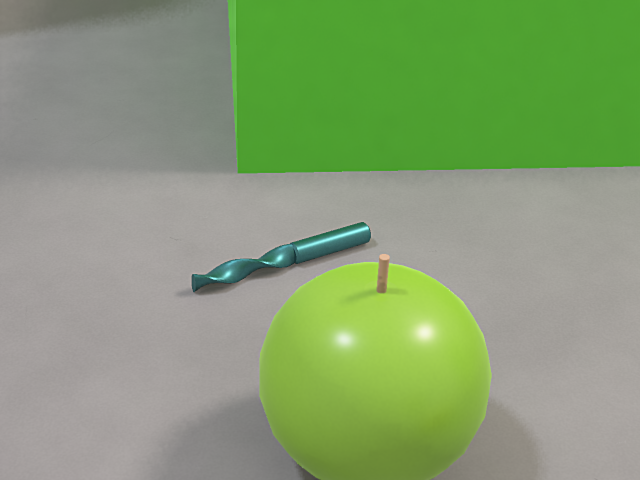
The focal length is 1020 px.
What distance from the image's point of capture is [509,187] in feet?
1.320

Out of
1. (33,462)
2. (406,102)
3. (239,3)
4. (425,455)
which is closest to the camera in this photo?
(425,455)

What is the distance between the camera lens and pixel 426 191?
39.7 cm

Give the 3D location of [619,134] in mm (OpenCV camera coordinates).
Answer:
(120, -42, 410)

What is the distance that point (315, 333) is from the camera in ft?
0.806

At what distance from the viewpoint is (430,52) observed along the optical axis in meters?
0.382

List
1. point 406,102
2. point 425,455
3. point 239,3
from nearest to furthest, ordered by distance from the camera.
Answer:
point 425,455
point 239,3
point 406,102

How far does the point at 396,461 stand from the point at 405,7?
0.187 metres

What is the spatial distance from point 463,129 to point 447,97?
0.053 ft

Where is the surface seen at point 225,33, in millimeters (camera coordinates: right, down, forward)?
(-48, -104, 516)

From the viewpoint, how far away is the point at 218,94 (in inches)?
18.09

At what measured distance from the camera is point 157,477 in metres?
0.273

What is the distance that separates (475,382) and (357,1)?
0.171 m

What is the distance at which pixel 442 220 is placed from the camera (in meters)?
0.381

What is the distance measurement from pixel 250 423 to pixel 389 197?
0.132m

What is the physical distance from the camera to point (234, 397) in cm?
29.9

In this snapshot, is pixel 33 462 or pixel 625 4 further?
pixel 625 4

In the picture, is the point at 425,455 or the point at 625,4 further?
the point at 625,4

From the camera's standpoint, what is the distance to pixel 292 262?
13.87 inches

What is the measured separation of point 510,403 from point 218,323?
3.72 inches

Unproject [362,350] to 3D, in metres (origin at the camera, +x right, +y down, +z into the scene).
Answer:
(0.010, 0.026, 0.240)

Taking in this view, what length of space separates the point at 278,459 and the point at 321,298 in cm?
5.4

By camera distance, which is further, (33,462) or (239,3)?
(239,3)
